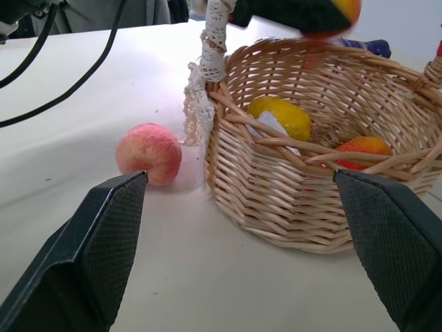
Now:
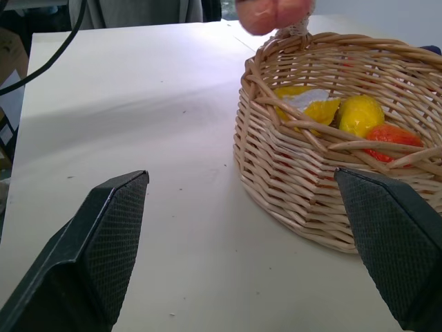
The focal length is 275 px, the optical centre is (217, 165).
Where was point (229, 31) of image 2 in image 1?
[198, 33]
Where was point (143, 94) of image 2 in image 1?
[116, 101]
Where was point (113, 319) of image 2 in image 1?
on the gripper
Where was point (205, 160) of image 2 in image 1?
hidden
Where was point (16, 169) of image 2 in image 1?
out of view
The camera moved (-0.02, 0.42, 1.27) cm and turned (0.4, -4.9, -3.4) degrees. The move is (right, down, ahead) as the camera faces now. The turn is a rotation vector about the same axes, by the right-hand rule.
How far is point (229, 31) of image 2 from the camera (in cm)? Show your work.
In image 1: (198, 33)
Lens distortion: small
Corrected for the turn = (198, 33) rotated by (-0.4, 4.9, 3.4) degrees = (229, 35)
Parallax in y = 35 - 31 = 4 px, too small to triangulate
Depth by eye ≈ 61.0 cm
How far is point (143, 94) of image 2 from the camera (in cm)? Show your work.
In image 1: (116, 101)
Lens distortion: small
Corrected for the turn = (116, 101) rotated by (-0.4, 4.9, 3.4) degrees = (146, 100)
Parallax in y = 100 - 94 = 6 px, too small to triangulate
Depth by eye ≈ 37.3 cm
